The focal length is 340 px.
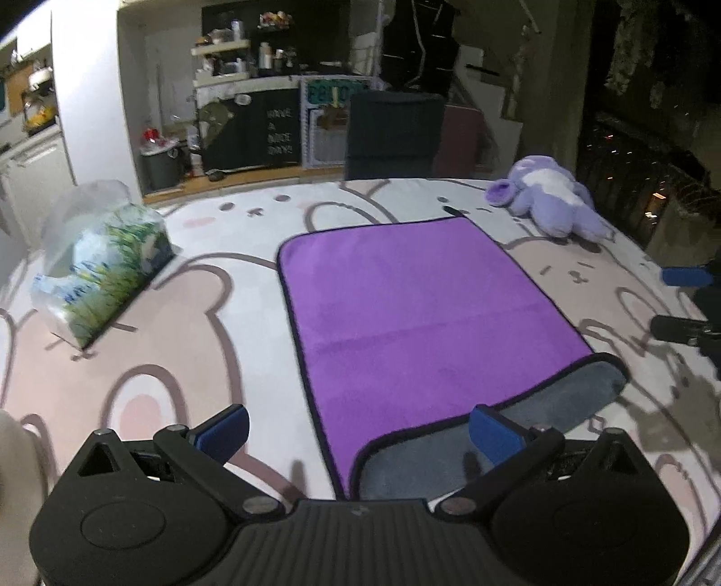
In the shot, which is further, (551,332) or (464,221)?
(464,221)

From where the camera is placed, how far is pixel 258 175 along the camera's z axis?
5.985 ft

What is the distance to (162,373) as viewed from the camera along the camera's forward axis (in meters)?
0.256

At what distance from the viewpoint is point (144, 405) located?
0.763 ft

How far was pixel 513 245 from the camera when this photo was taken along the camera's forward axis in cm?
43.8

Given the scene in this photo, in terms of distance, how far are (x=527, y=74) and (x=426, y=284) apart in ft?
8.789

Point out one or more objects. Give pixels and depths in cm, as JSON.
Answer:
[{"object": "cartoon-print tablecloth", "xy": [189, 325], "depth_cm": 29.6}, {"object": "printed tissue pack", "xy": [107, 270], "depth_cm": 26.5}]

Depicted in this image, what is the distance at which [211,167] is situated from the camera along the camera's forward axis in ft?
5.690

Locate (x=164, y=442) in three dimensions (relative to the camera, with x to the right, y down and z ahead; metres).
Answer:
(-0.057, 0.033, 0.082)

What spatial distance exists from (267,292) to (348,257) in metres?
0.102

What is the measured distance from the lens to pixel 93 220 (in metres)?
0.264

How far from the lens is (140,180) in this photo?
154.7cm

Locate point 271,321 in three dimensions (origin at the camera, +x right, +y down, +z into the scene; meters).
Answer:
(-0.082, -0.008, 0.307)

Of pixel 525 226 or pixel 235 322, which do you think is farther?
pixel 525 226

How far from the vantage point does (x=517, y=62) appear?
155.6 centimetres

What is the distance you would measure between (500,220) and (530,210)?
0.066 metres

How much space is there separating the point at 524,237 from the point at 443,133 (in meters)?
1.546

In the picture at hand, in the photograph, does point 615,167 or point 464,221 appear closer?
point 464,221
